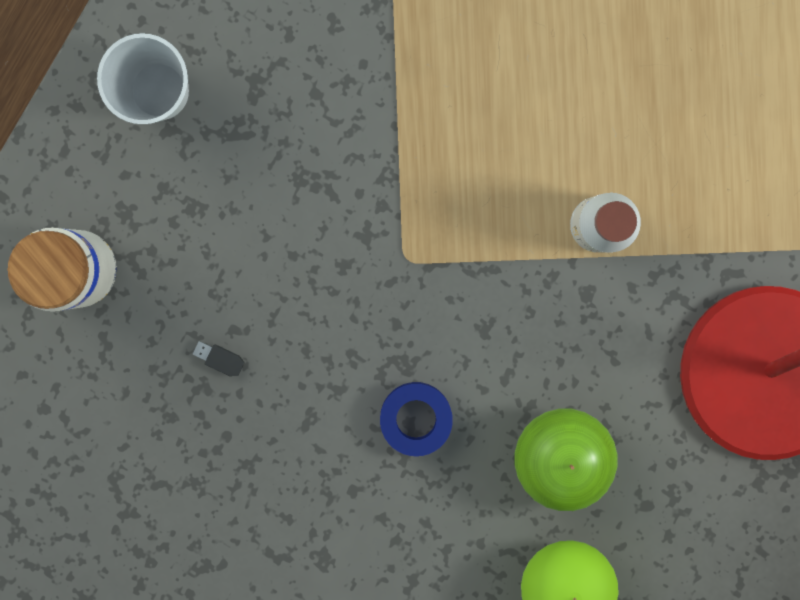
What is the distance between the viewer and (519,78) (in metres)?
1.23

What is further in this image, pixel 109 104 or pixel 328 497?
pixel 328 497

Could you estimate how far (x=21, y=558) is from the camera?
4.067 feet

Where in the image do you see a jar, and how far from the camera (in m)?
(61, 269), 1.117 m

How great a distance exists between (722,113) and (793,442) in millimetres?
269

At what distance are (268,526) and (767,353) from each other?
424 mm

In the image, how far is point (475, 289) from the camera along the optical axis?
123.4cm

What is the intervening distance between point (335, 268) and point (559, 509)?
26.1 cm

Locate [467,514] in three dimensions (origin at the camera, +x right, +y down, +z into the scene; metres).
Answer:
(0.055, 0.174, 1.239)

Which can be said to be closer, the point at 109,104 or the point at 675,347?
the point at 109,104

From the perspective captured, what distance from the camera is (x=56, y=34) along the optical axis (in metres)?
1.93

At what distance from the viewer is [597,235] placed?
114.3 centimetres

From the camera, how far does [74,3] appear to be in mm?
1924

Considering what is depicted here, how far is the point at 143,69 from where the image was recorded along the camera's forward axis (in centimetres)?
122.5

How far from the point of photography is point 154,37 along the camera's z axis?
114.7cm

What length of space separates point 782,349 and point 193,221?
1.581ft

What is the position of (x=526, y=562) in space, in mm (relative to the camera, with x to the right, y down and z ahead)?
(103, 213, 1240)
